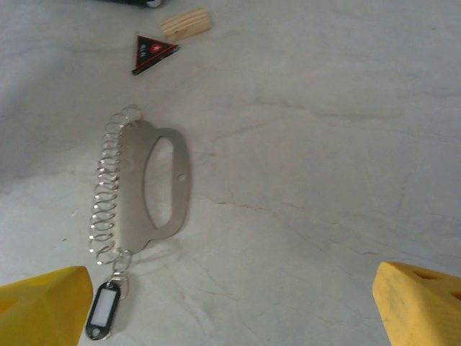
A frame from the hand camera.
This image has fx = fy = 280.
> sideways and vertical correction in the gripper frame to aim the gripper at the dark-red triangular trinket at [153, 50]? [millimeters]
Move the gripper 98 millimeters left and 55 millimeters up.
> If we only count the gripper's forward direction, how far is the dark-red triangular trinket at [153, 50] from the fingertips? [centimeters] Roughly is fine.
32 centimeters or so.
